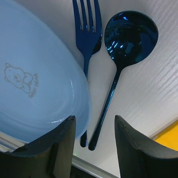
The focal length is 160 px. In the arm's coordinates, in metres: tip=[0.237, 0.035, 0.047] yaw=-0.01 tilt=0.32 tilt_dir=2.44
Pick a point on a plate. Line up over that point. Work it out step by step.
Plate: pixel (9, 78)
Spot straight below the gripper: (103, 94)
Gap right in the picture ≈ -0.123 m
Gap up in the picture ≈ 0.003 m
Picture right, in the arm's axes = (cos(yaw), sin(yaw)) = (cos(-0.01), sin(-0.01)) = (1.000, -0.010)
Picture up, in the arm's axes = (-sin(yaw), cos(yaw)) = (0.010, 1.000)
Move = gap right × picture right + gap up × picture up = -0.123 × (1.000, -0.010) + 0.003 × (0.010, 1.000) = (-0.123, 0.004) m
Target = tip + move = (0.237, 0.035) + (-0.123, 0.004) = (0.114, 0.039) m
Length of the move = √((-0.123)² + 0.004²) = 0.123 m
Already lined up (within 0.02 m)? 0.123 ≥ 0.02, so no
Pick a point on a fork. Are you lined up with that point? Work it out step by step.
Fork: pixel (85, 40)
Spot straight below the gripper: (103, 94)
Gap right in the picture ≈ -0.017 m
Gap up in the picture ≈ 0.060 m
Picture right, in the arm's axes = (cos(yaw), sin(yaw)) = (cos(-0.01), sin(-0.01)) = (1.000, -0.010)
Picture up, in the arm's axes = (-sin(yaw), cos(yaw)) = (0.010, 1.000)
Move = gap right × picture right + gap up × picture up = -0.017 × (1.000, -0.010) + 0.060 × (0.010, 1.000) = (-0.016, 0.060) m
Target = tip + move = (0.237, 0.035) + (-0.016, 0.060) = (0.221, 0.095) m
Length of the move = √((-0.016)² + 0.060²) = 0.062 m
Lined up (within 0.02 m)? 0.062 ≥ 0.02, so no
